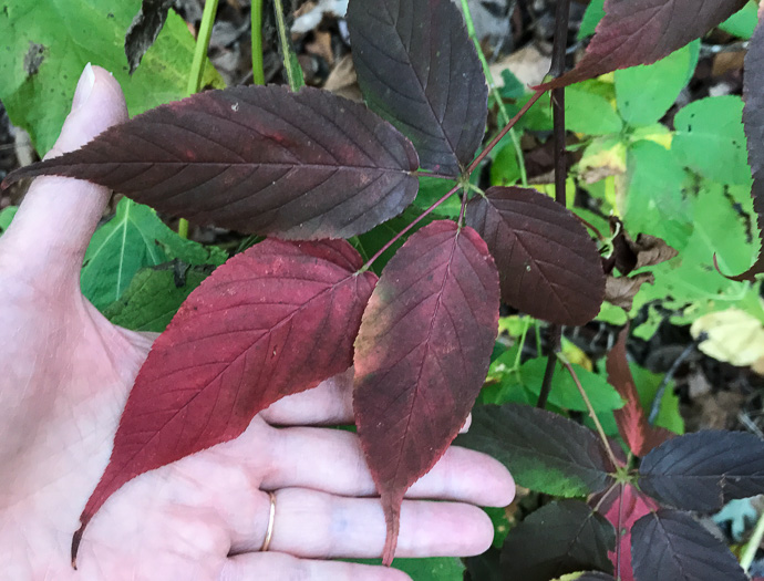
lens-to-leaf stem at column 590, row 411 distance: 24.2 centimetres
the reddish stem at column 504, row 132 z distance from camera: 19.0 centimetres
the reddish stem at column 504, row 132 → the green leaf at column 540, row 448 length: 11.1 centimetres
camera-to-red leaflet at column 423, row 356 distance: 18.8 centimetres
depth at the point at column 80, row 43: 24.3 centimetres
